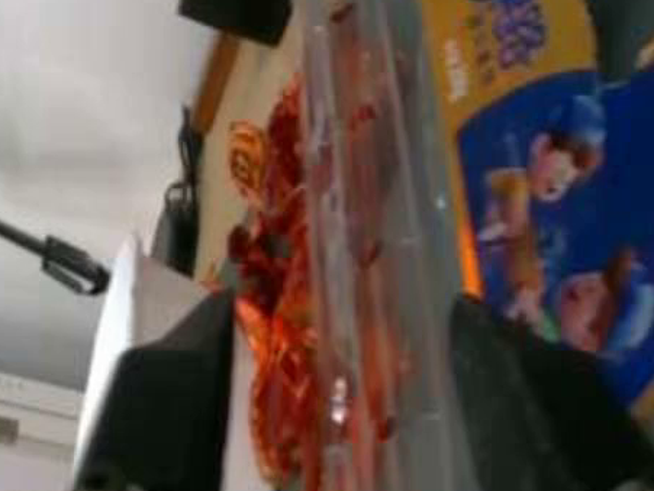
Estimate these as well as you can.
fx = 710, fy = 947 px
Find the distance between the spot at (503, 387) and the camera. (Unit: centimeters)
The depth is 11 cm.
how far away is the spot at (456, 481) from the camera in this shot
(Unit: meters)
Around 0.23 m.
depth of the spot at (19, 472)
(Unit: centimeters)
87 cm, roughly.
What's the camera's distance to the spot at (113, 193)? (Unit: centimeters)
It's roughly 83 cm from the lens.
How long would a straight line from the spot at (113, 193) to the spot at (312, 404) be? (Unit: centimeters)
Looks like 60 cm.
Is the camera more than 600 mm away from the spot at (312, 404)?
No.
